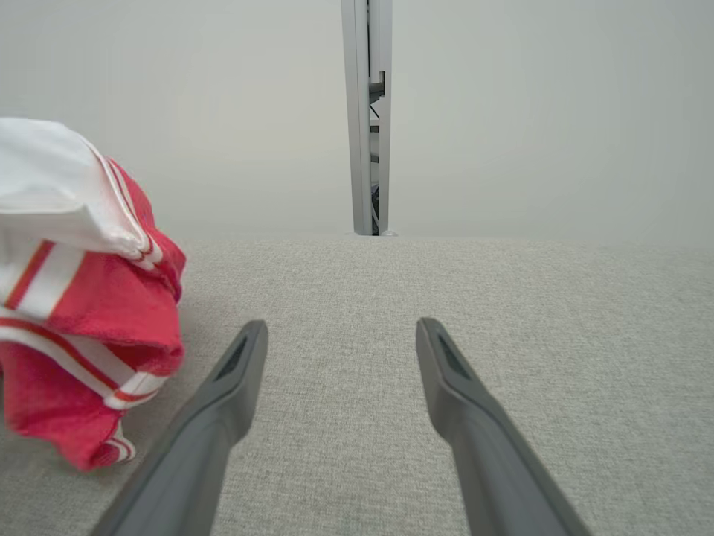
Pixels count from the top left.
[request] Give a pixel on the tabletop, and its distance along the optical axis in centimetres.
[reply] <337, 298>, 28.7 centimetres
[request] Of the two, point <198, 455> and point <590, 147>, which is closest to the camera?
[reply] point <198, 455>
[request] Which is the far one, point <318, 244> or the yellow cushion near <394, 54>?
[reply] no yellow cushion in view
